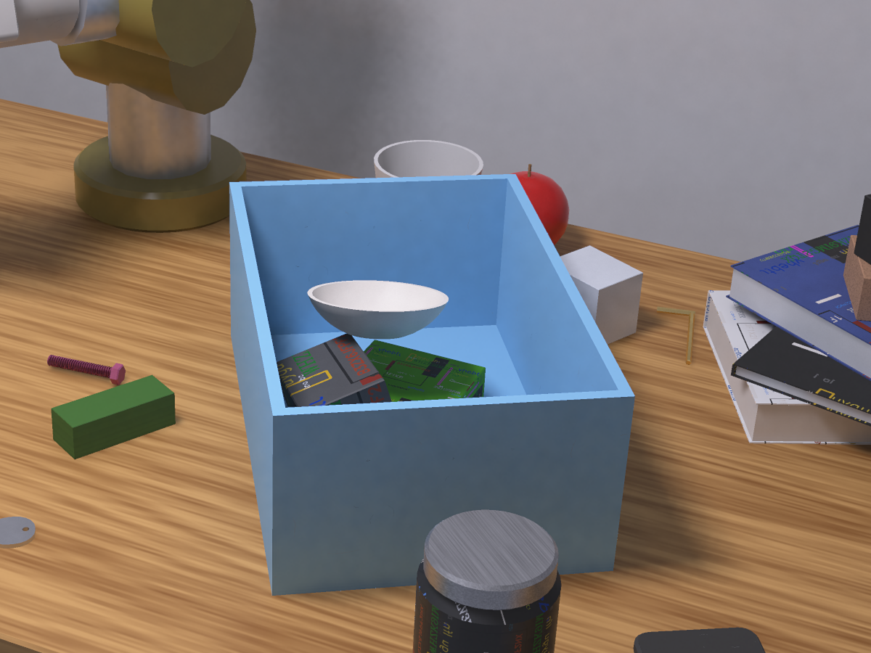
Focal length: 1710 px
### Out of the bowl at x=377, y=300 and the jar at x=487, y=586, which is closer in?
The jar

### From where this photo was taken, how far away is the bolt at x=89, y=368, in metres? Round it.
~1.16 metres

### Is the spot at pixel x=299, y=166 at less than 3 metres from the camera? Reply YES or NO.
YES

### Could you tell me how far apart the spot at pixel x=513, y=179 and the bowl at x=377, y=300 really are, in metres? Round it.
~0.14 metres

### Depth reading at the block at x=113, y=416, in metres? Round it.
~1.08 metres

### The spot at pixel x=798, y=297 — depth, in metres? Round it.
~1.17 metres

